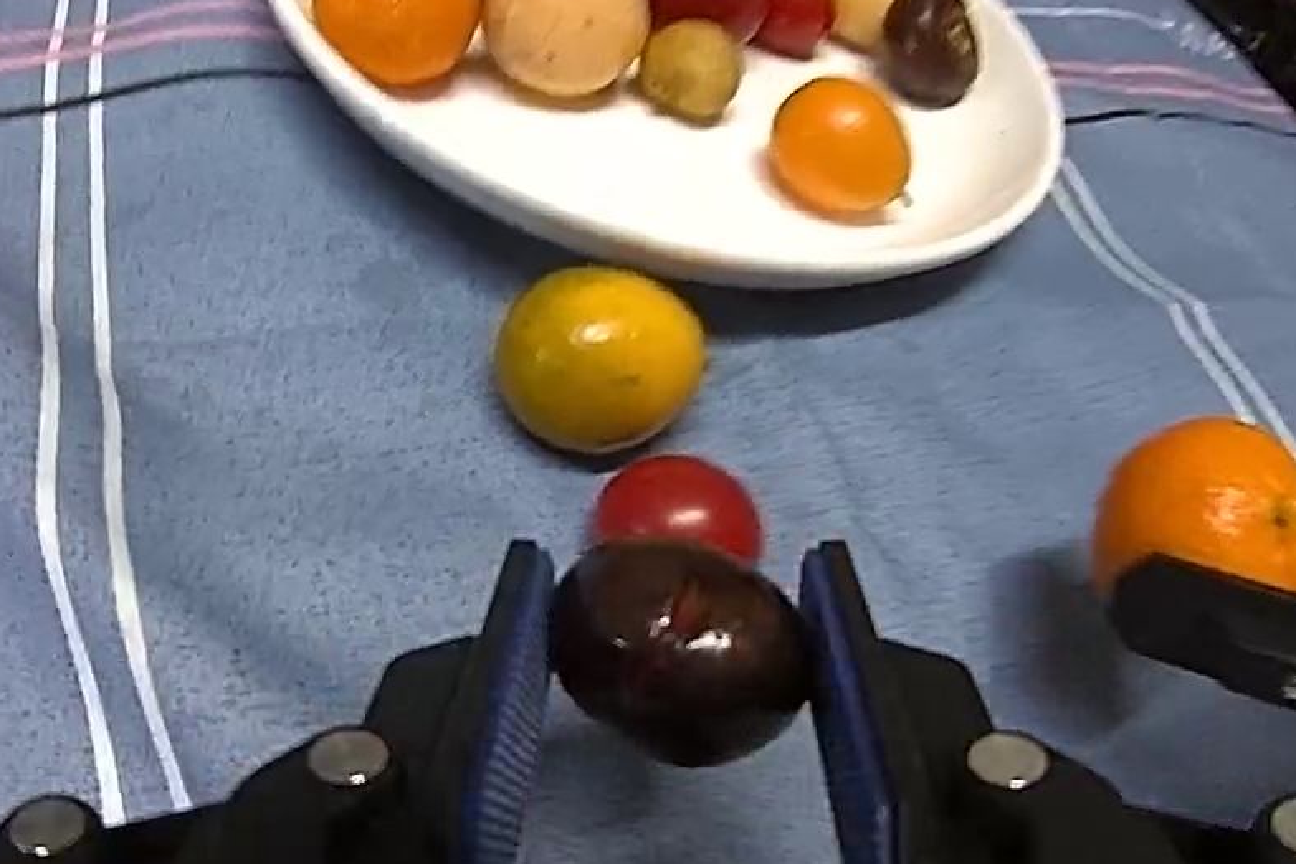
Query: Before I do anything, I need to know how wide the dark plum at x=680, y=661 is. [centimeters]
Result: Around 3.0cm.
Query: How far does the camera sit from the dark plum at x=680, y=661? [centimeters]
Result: Around 10.2cm.
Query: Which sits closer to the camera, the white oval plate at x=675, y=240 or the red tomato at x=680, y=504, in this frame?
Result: The red tomato.
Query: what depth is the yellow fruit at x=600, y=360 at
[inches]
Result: Around 7.6in.
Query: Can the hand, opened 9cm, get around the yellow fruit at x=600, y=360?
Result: Yes.
